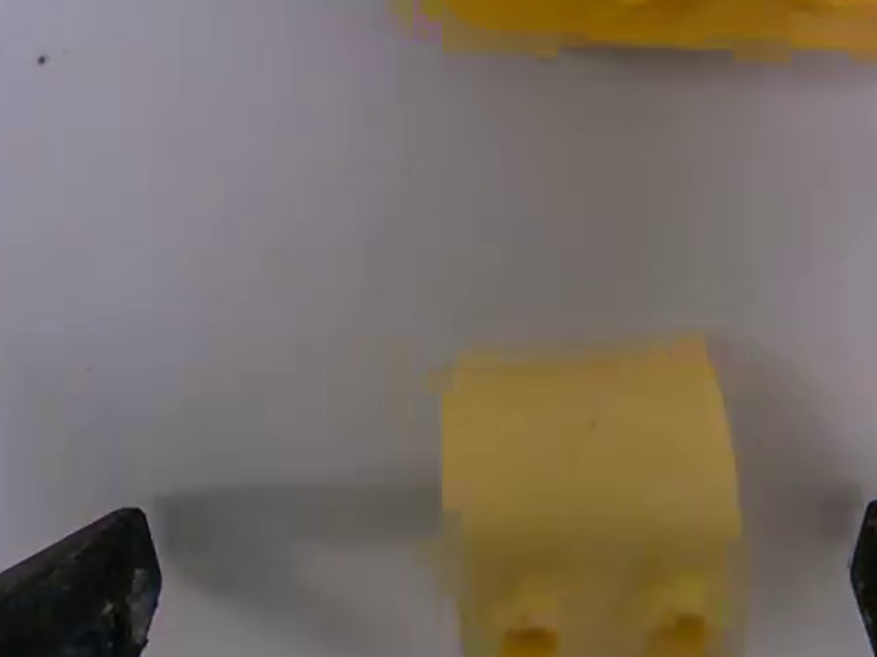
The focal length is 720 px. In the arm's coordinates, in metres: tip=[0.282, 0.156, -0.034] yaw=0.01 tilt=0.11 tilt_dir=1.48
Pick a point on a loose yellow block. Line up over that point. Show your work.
Loose yellow block: at (590, 450)
Where the gripper would land: (508, 546)
Error right in the image ≈ 0.009 m
Error up in the image ≈ 0.023 m
Image right, in the arm's axes = (cos(yaw), sin(yaw)) = (cos(0.01), sin(0.01)) = (1.000, 0.010)
Image up, in the arm's axes = (-sin(yaw), cos(yaw)) = (-0.010, 1.000)
Move = error right · image right + error up · image up = 0.009 · (1.000, 0.010) + 0.023 · (-0.010, 1.000) = (0.009, 0.023) m
New position = tip + move = (0.282, 0.156) + (0.009, 0.023) = (0.291, 0.179) m
Length of the move = √(0.009² + 0.023²) = 0.025 m
Already lined up (within 0.02 m)? 0.025 ≥ 0.02, so no
